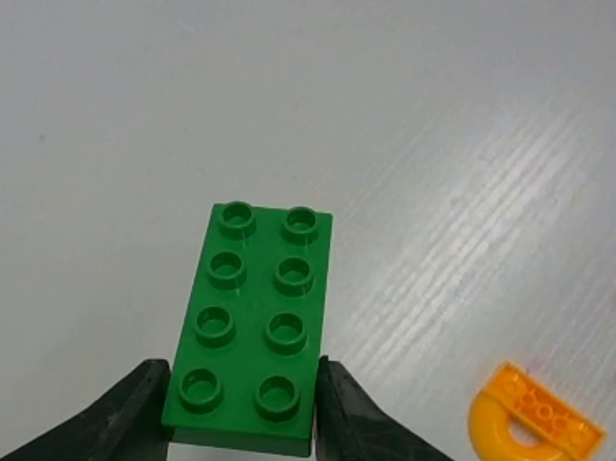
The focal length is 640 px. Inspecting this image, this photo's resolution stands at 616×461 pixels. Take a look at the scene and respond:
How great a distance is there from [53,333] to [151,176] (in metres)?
0.088

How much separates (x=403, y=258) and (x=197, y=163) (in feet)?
0.349

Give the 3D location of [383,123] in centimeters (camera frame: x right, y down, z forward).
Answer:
(3.5, -4.9, 30.9)

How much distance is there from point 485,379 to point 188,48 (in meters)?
0.212

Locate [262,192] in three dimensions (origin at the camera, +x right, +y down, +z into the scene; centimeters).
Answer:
(-2.2, -1.7, 30.3)

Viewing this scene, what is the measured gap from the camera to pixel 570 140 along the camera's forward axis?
0.302m

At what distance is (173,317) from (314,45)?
0.148m

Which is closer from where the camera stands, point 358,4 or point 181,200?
point 181,200

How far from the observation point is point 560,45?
0.316 meters

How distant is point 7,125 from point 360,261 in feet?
0.623

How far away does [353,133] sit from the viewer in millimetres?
309

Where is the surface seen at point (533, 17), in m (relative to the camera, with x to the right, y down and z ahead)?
(0.105, -0.099, 0.321)

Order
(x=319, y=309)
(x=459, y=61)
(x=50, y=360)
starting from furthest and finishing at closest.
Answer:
(x=459, y=61), (x=50, y=360), (x=319, y=309)

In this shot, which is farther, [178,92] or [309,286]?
[178,92]

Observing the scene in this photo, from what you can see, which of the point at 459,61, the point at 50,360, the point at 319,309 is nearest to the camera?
the point at 319,309

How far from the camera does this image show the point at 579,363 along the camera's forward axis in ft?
0.894

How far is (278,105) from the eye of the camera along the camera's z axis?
1.034ft

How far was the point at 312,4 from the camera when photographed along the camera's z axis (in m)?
0.330

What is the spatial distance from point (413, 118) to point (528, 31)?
69 millimetres

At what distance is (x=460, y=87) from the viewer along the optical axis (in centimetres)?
31.2

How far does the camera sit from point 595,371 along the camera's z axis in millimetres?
271

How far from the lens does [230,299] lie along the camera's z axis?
145 millimetres

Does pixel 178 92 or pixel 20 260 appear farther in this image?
pixel 178 92
